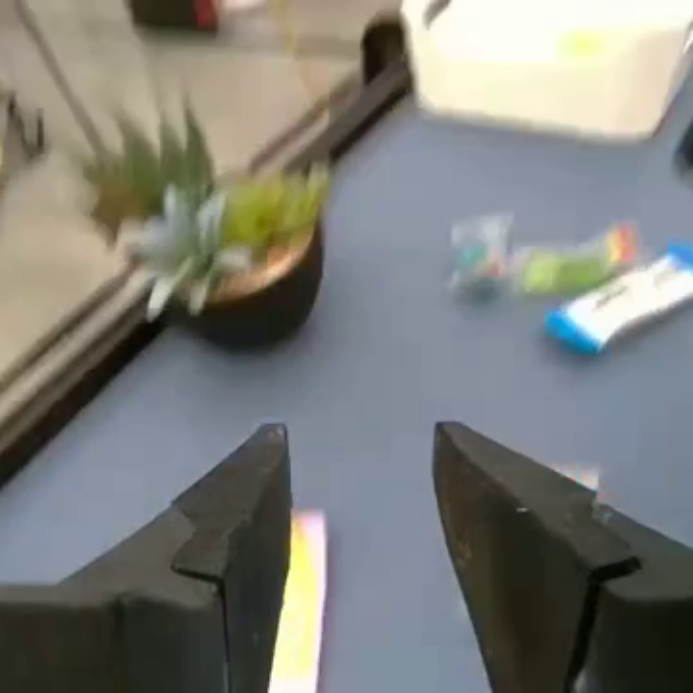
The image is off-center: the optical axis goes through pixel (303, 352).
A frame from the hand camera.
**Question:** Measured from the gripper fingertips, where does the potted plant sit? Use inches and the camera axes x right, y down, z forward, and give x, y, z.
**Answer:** -2.0, -2.5, 6.7

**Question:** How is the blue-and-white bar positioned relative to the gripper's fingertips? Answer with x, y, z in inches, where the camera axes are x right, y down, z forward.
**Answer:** 5.9, -1.7, 7.8

